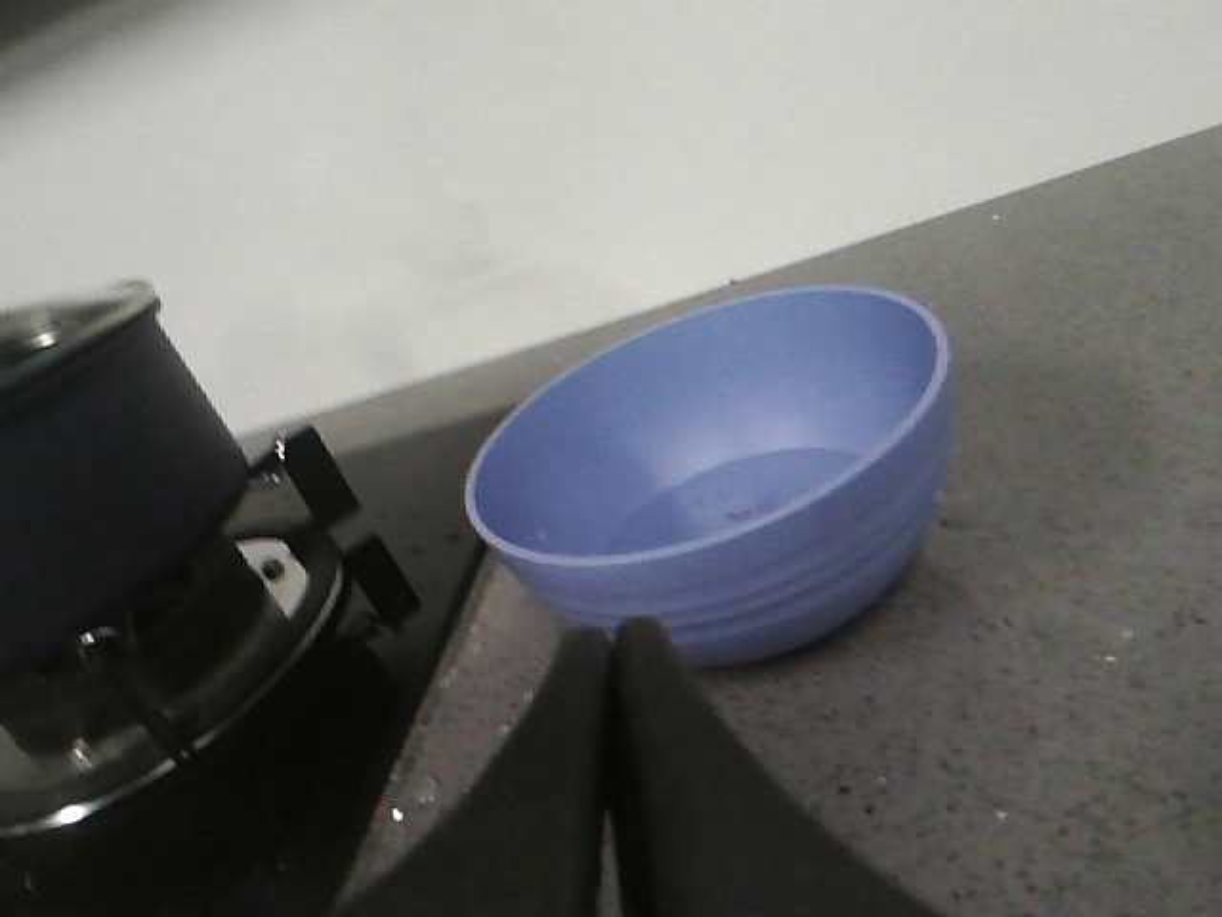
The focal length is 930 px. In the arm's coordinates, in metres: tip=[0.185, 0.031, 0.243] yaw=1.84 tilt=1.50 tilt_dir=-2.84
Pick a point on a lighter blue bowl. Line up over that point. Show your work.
Lighter blue bowl: pixel (728, 478)
Spot straight below the gripper: below the image
Error right in the image ~ 0.006 m
Error up in the image ~ 0.215 m
Image right, in the arm's axes = (cos(yaw), sin(yaw)) = (cos(1.84), sin(1.84)) = (-0.266, 0.964)
Image up, in the arm's axes = (-sin(yaw), cos(yaw)) = (-0.964, -0.266)
Move = error right * image right + error up * image up = 0.006 * (-0.266, 0.964) + 0.215 * (-0.964, -0.266) = (-0.209, -0.051) m
Goal = tip + move = (0.185, 0.031) + (-0.209, -0.051) = (-0.024, -0.020) m
Length of the move = sqrt((-0.209)**2 + (-0.051)**2) = 0.215 m
Lined up to begin with (within 0.02 m)? 0.215 >= 0.02, so no
